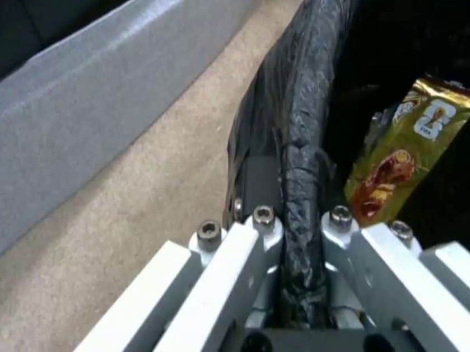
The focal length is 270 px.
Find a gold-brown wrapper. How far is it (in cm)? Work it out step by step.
Pixel: (436, 109)
Opposite edges: (385, 133), (431, 168)
Apparent size = √((431 − 385)² + (168 − 133)²) = 58 px
Actual size ≈ 4.8 cm
Depth = focal length × actual size / apparent size = 270 × 4.8 / 58 = 22.3 cm
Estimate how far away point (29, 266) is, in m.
0.405
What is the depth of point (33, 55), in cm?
34.4
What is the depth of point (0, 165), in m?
0.340
